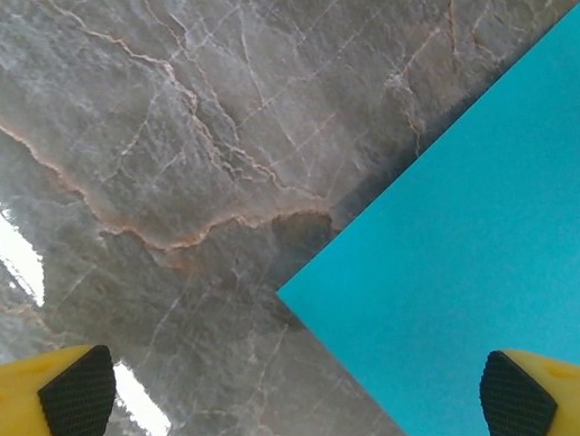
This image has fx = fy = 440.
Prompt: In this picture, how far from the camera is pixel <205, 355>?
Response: Approximately 0.12 meters.

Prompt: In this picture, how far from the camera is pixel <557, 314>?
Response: Approximately 0.14 meters.

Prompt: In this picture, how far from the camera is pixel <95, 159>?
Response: Approximately 0.11 meters.

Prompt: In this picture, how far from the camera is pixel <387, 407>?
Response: Approximately 0.13 meters.

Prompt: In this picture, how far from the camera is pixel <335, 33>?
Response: Approximately 0.12 meters.

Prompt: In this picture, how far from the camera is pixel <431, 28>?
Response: Approximately 0.12 meters.

